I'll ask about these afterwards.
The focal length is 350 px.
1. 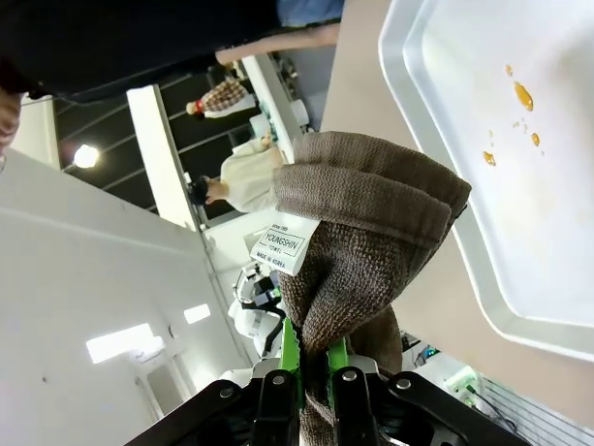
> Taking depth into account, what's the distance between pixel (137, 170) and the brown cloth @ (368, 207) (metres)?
Approx. 6.27 metres.
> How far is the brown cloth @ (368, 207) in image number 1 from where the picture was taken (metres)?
Approx. 0.11 metres.
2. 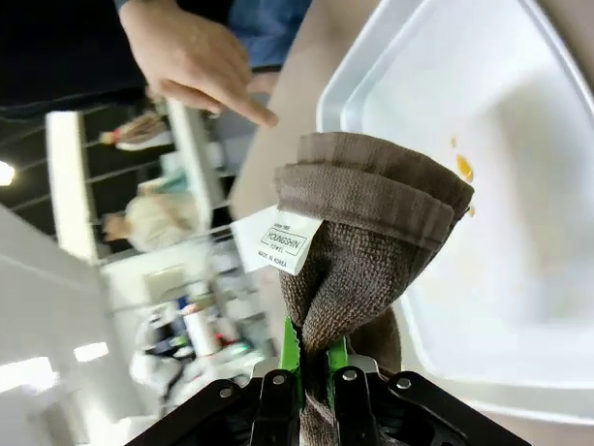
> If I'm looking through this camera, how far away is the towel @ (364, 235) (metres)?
Approx. 0.11 metres.
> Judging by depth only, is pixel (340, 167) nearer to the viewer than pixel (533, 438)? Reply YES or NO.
YES.
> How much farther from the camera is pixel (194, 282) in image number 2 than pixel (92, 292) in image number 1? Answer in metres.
3.16 metres.
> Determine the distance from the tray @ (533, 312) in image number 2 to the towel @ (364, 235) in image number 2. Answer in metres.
Approx. 0.21 metres.
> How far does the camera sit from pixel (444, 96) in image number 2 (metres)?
Approx. 0.26 metres.
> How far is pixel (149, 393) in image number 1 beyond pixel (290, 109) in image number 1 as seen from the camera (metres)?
Approx. 0.56 metres.
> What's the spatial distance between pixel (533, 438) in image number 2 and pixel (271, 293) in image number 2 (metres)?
Approx. 0.78 metres.
